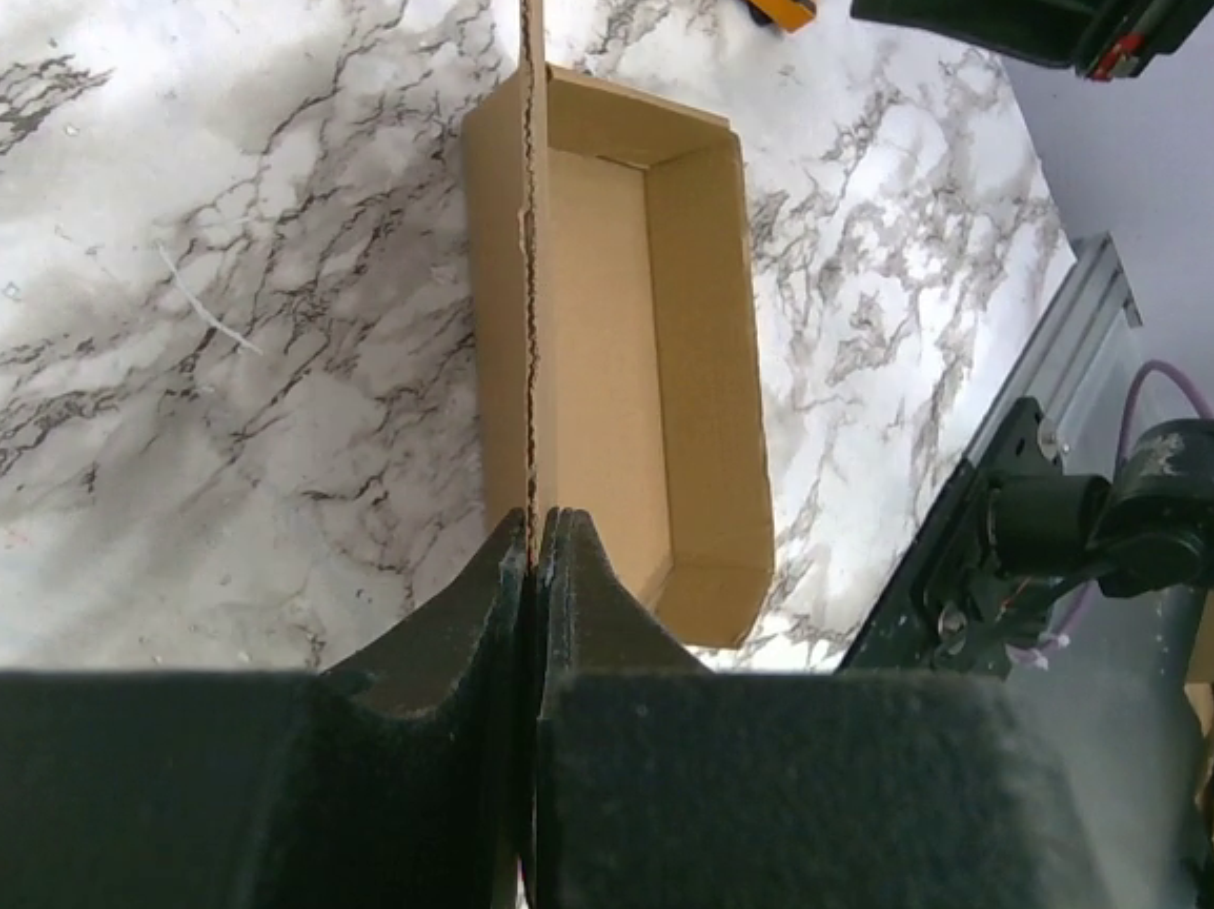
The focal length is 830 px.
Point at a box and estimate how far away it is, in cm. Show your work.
Position in the image: (607, 203)
Edges: (473, 289), (750, 269)
Size in pixels = √((750 - 473)² + (289 - 269)²) = 278 px
Actual size ≈ 10.9 cm
Distance from the camera = focal length × actual size / size in pixels = 830 × 10.9 / 278 = 32.5 cm
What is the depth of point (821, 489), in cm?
42.4
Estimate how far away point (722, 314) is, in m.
0.329
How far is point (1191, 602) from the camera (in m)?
0.739
